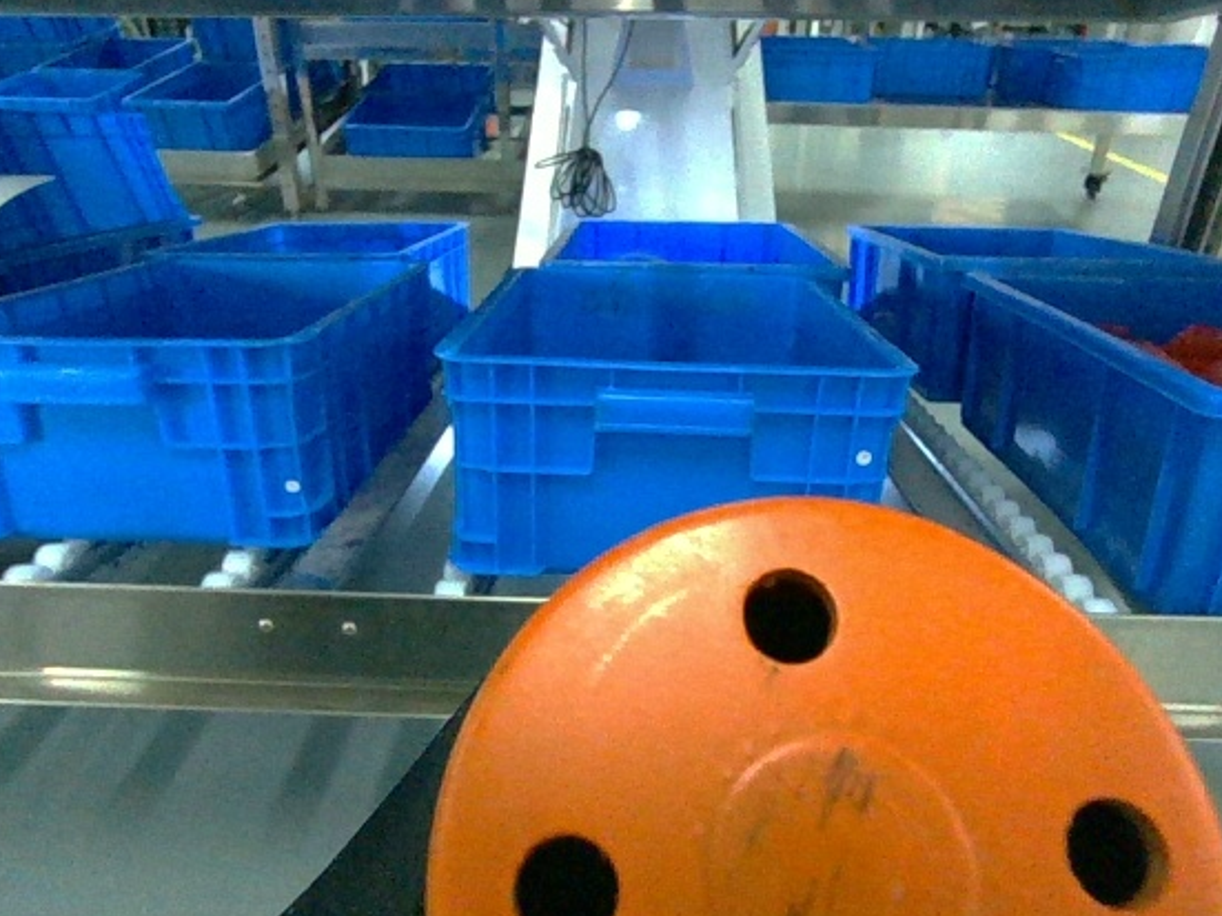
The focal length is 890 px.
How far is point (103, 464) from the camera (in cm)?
65.7
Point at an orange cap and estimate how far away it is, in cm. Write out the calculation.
Location: (837, 788)
Edges: (455, 749), (1187, 749)
Span in pixels = 1187 - 455 = 732 px
Real span ≈ 5.9 cm
Depth = focal length · real span / span in pixels = 890 · 5.9 / 732 = 7.2 cm
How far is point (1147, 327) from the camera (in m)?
0.990
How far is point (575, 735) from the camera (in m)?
0.072
